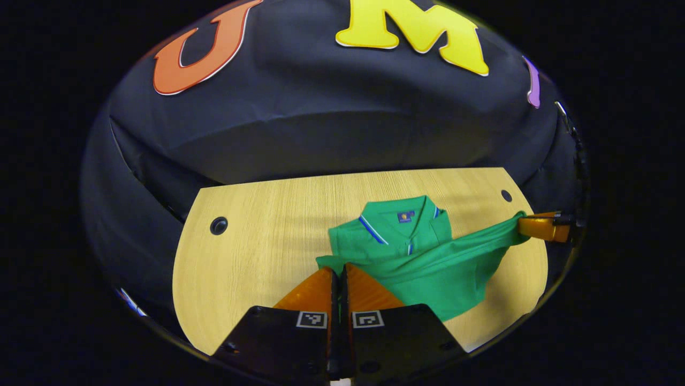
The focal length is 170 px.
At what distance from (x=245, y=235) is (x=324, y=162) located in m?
0.241

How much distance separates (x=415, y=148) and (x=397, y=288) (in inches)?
11.99

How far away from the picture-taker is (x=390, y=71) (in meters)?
0.176

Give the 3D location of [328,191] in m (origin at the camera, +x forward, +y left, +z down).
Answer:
(0.365, 0.028, -0.014)

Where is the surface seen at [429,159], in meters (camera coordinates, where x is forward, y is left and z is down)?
(0.358, -0.208, -0.102)

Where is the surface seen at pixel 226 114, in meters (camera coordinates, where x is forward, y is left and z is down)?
(0.211, 0.198, -0.162)

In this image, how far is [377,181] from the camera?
0.375 m

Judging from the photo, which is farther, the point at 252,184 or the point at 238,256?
the point at 252,184

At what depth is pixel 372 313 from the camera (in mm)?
66

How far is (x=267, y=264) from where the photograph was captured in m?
0.270

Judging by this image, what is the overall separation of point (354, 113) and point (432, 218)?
0.262 metres

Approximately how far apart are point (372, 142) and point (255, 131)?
220 millimetres

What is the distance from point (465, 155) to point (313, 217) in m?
0.405

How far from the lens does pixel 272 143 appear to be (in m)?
0.290

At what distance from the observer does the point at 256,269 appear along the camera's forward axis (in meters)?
0.261

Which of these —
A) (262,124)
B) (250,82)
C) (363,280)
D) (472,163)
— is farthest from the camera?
(472,163)

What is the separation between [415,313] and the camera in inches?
2.39

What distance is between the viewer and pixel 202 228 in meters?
0.313

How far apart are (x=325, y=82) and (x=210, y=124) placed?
0.220 m

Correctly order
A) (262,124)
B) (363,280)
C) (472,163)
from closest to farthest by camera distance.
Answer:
(363,280)
(262,124)
(472,163)

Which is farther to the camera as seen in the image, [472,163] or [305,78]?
[472,163]

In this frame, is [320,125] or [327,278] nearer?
[327,278]

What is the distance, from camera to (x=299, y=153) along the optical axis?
322mm
